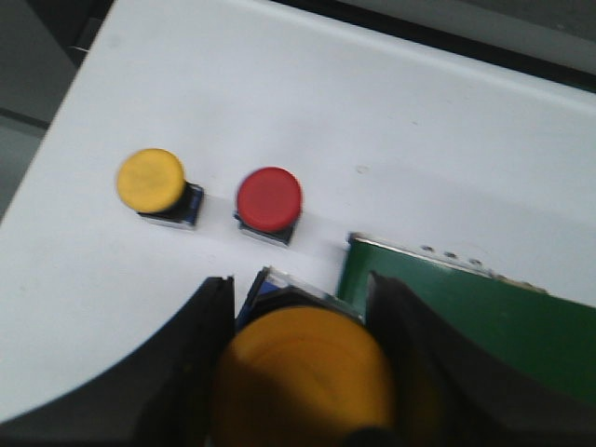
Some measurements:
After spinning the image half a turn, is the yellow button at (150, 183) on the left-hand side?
No
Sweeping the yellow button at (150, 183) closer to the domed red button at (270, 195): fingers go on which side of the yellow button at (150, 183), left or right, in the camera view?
Left
